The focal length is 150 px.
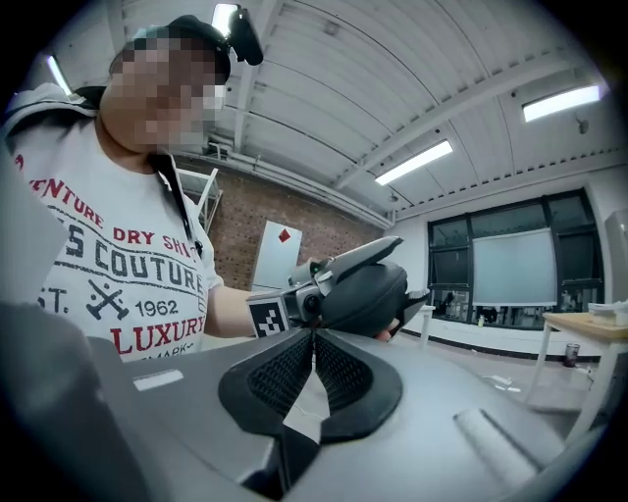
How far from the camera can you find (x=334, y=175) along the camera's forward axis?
272.7 cm

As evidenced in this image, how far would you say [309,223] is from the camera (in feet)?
9.591

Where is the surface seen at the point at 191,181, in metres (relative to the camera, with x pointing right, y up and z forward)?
(-1.623, 0.930, 1.521)

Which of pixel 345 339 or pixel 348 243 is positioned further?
pixel 348 243

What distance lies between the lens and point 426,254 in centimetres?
288.7

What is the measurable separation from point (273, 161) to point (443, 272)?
13.596 feet

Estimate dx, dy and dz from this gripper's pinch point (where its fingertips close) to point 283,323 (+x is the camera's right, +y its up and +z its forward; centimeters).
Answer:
(-2.3, -1.4, 2.4)

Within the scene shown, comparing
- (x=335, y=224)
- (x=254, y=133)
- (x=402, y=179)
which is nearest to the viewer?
(x=254, y=133)

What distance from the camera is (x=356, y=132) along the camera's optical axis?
173.3 cm

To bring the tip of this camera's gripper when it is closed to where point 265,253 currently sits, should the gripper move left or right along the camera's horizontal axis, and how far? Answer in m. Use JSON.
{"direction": "left", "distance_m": 0.611}

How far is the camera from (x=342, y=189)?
3086 millimetres

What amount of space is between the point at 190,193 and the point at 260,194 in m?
1.159

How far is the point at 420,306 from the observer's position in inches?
5.12

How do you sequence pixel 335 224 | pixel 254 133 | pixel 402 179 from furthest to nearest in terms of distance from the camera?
pixel 335 224
pixel 402 179
pixel 254 133

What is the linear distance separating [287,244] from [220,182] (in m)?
1.702

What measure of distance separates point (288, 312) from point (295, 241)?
189.1 centimetres

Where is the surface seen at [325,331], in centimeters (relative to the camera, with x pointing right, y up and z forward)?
(0.7, -5.7, 9.9)

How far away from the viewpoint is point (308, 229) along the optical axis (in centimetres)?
290.9

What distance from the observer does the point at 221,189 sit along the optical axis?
2.188 m

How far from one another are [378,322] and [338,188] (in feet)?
10.008

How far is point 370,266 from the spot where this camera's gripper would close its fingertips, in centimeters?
8.7

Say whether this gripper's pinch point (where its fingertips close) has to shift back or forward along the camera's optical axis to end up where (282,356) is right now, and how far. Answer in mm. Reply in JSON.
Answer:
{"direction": "back", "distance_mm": 35}

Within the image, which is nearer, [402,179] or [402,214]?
[402,179]

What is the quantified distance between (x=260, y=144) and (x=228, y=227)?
60.22 inches

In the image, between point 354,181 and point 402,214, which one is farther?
point 402,214

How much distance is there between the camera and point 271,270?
5.968 ft

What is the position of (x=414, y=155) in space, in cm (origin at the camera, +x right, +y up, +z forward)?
(132.1, 128.4, 154.2)
